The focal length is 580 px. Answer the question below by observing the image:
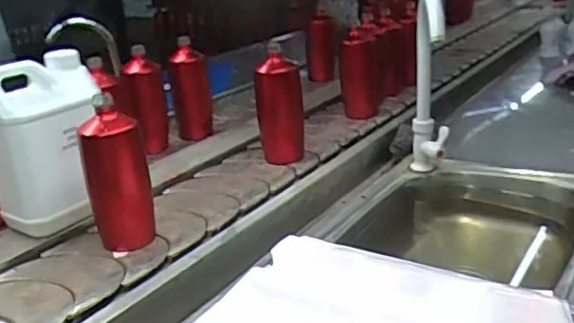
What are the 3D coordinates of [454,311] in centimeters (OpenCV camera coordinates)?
(16.8, 15.0, 58.9)

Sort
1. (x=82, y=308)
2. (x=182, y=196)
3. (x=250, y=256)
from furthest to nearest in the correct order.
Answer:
1. (x=182, y=196)
2. (x=250, y=256)
3. (x=82, y=308)

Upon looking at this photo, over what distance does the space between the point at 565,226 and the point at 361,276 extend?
1.442ft

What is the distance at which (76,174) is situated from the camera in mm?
844

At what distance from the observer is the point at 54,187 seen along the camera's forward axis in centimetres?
82.0

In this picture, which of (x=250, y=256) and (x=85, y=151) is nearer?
(x=85, y=151)

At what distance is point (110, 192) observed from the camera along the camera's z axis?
78.8 centimetres

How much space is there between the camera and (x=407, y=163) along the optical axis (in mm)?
1052

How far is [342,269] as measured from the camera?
709 millimetres

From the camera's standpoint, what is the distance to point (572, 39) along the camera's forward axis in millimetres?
1815

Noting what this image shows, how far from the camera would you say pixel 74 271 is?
75.6cm

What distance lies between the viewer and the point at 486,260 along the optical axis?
3.447 feet

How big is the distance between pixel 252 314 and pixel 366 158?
517mm

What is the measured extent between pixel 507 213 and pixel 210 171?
1.698ft

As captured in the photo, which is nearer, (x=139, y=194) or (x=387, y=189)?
(x=139, y=194)

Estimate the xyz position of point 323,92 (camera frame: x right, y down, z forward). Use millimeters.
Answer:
(103, -194, 1650)

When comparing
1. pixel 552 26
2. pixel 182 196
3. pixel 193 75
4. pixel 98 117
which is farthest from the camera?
pixel 552 26

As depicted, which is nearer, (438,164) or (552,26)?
(438,164)

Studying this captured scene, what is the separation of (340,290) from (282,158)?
0.546 metres

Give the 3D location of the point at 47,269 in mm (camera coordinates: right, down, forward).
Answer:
(-314, 142, 762)

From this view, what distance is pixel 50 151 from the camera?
32.00 inches

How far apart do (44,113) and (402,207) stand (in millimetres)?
583

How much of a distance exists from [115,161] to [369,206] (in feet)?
1.375
